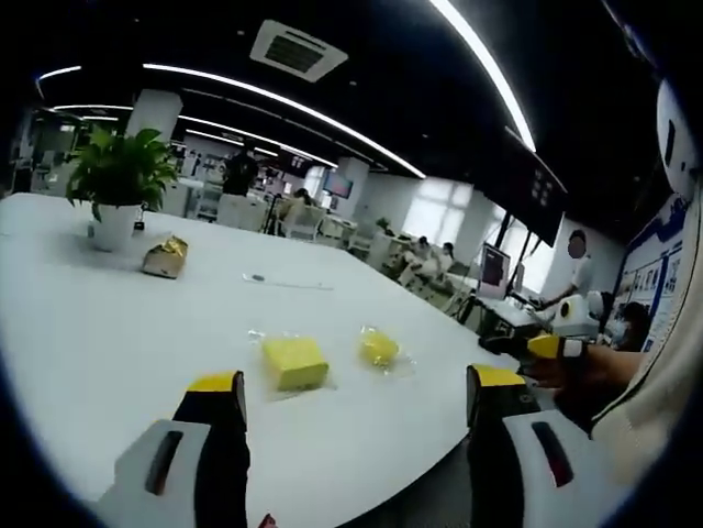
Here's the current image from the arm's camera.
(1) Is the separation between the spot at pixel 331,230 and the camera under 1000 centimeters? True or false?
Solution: True.
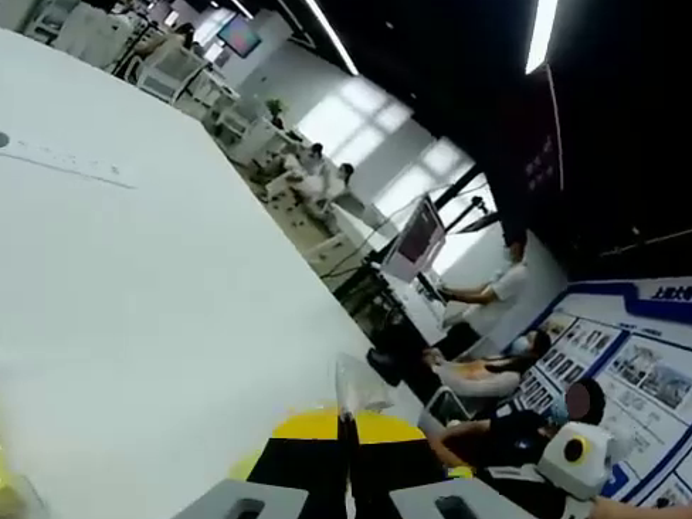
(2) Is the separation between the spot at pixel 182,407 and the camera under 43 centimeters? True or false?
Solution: True.
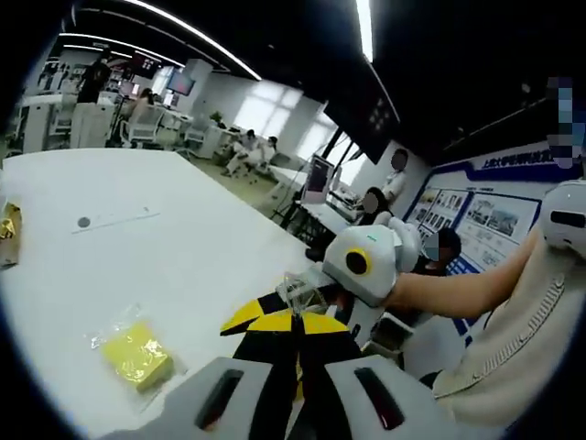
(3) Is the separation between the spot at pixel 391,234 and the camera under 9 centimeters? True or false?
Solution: False.
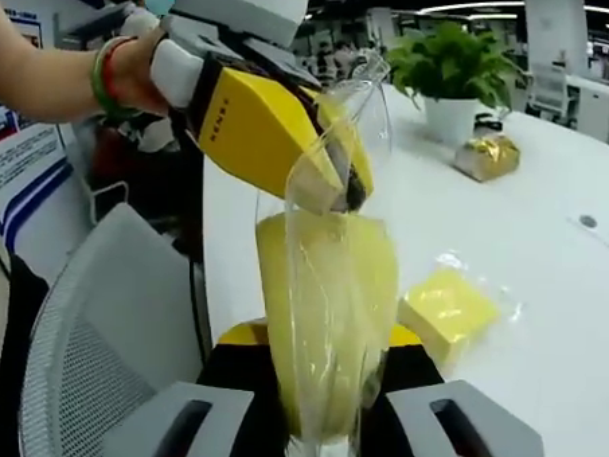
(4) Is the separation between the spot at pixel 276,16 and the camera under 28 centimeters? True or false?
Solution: True.
